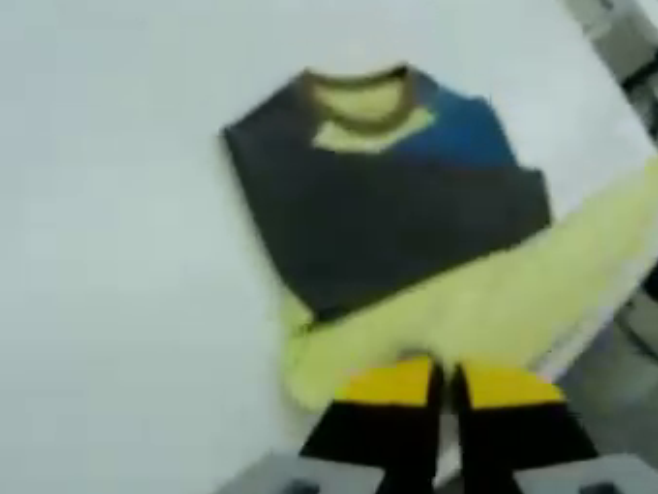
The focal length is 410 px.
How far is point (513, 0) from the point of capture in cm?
63.5

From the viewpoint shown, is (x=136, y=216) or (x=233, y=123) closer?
(x=136, y=216)

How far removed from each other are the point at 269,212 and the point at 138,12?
245 millimetres

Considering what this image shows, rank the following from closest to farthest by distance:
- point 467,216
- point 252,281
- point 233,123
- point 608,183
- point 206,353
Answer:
1. point 206,353
2. point 252,281
3. point 233,123
4. point 467,216
5. point 608,183

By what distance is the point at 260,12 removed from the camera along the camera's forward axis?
383 mm

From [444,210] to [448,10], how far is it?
35.4cm

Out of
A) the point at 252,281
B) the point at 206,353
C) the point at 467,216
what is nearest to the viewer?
the point at 206,353

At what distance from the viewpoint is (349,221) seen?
1.087 ft

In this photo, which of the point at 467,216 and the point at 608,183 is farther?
the point at 608,183

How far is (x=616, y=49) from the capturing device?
170.7 cm

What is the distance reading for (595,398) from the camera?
336 millimetres

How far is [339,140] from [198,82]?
0.456 feet

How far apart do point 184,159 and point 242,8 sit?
0.626 ft

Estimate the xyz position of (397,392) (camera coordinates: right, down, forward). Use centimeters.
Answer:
(1.5, 3.7, 9.9)

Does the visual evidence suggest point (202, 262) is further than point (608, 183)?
No

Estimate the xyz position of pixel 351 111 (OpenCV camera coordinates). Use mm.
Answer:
(18, -126, 372)

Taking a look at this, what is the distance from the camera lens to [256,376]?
272 millimetres

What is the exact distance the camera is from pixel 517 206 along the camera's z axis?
404 mm

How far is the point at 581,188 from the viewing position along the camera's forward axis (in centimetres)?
48.8

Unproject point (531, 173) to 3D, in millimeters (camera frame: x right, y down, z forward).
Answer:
(230, -82, 425)

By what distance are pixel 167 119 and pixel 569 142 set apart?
0.537 metres

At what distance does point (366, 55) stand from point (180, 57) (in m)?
0.206

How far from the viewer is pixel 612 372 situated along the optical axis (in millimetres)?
349
